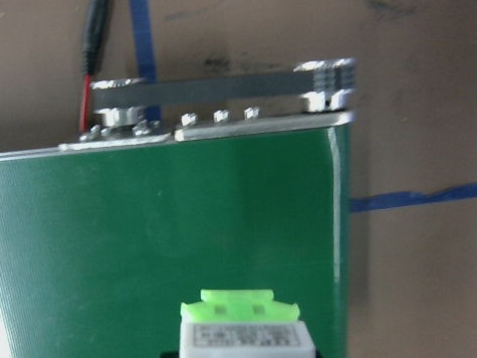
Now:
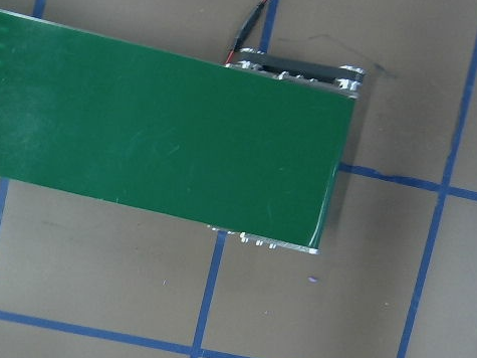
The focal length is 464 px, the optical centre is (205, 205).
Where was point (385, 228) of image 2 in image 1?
[447, 276]
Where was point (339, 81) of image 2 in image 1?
[306, 99]
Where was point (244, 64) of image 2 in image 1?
[108, 117]
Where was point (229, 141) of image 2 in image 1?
[123, 286]
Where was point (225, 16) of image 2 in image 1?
[49, 8]
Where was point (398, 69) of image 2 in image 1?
out of view
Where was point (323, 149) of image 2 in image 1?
[311, 240]
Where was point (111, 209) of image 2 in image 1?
out of view
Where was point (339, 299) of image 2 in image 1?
out of view
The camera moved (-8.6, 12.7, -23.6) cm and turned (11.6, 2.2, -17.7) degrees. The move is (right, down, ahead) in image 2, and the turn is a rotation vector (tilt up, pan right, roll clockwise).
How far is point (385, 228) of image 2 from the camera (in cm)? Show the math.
Match in image 1: (447, 276)
Lens distortion: small
Without the rotation = (447, 276) rotated by (-11.6, -2.2, 17.7) degrees = (392, 446)
Parallax in y = 446 − 228 = 218 px
Pixels from centre = 446 − 205 = 241 px
Depth = (focal length × move down − pixels from centre × move ahead) / parallax = (464 × 12.7 − 241 × (-23.6)) / 218 = (5892.8 − (-5687.6)) / 218 = 11580.4 / 218 = 53.1 cm
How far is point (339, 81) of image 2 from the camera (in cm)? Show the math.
Match in image 1: (306, 99)
Lens distortion: small
Without the rotation = (306, 99) rotated by (-11.6, -2.2, 17.7) degrees = (298, 226)
Parallax in y = 226 − 81 = 145 px
Pixels from centre = 226 − 205 = 21 px
Depth = (focal length × move down − pixels from centre × move ahead) / parallax = (464 × 12.7 − 21 × (-23.6)) / 145 = (5892.8 − (-495.6)) / 145 = 6388.4 / 145 = 44.1 cm
